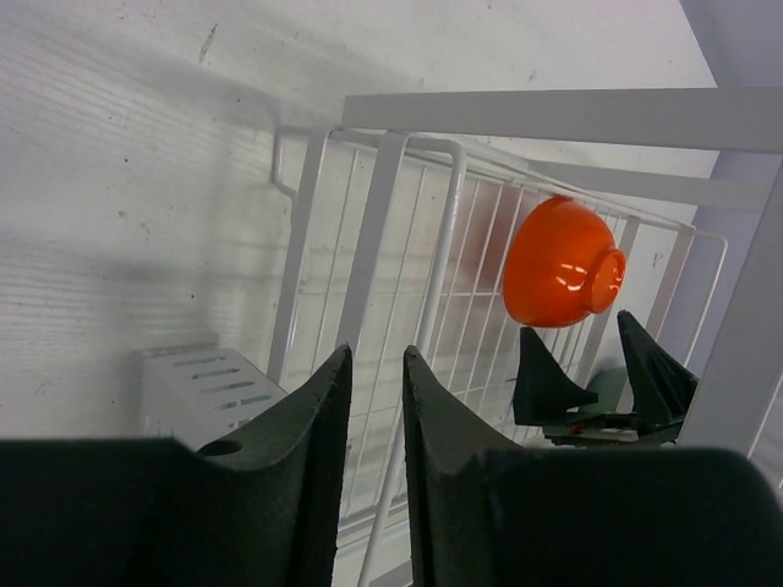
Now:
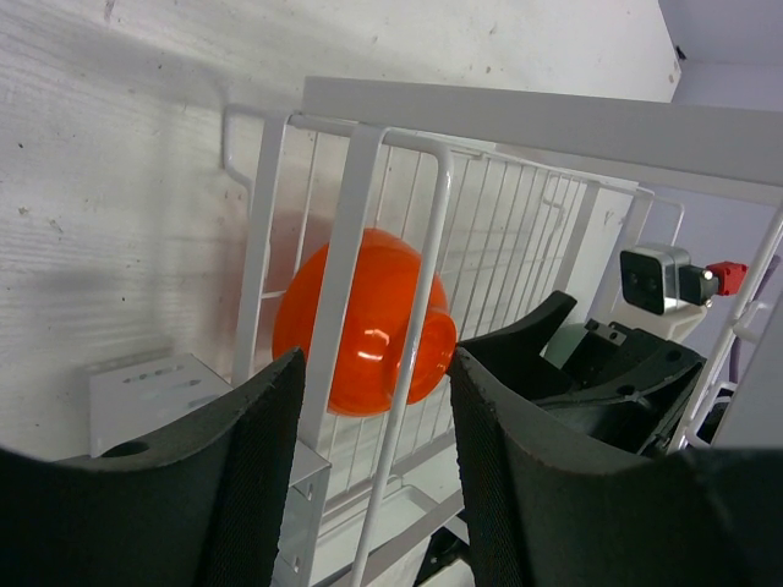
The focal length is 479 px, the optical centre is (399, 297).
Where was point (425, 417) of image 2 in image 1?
hidden
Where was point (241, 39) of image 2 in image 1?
[305, 79]
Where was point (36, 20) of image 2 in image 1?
[148, 63]
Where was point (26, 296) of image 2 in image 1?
[115, 285]
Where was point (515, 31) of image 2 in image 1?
[554, 76]
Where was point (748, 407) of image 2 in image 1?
moved
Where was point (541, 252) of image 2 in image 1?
hidden
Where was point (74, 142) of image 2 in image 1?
[165, 159]
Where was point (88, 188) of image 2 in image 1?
[172, 198]
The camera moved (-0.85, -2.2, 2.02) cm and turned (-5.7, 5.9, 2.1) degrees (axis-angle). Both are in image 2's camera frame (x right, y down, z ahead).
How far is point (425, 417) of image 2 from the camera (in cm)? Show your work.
In image 1: hidden, so can't triangulate
Depth by eye ≈ 49.3 cm
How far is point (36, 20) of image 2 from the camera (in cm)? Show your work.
In image 1: (148, 63)
Lens distortion: small
Without the rotation = (148, 63) rotated by (5.7, -5.9, -2.1) degrees = (53, -6)
Parallax in y = -6 - 20 = -26 px
Pixels from centre = -6 - 297 = -303 px
Depth = (focal length · move down - pixels from centre · move ahead) / parallax = (479 · (-2.2) - (-303) · 2.02) / (-26) = (-1053.8 - (-612.06)) / (-26) = -441.74 / (-26) = 17.0 cm
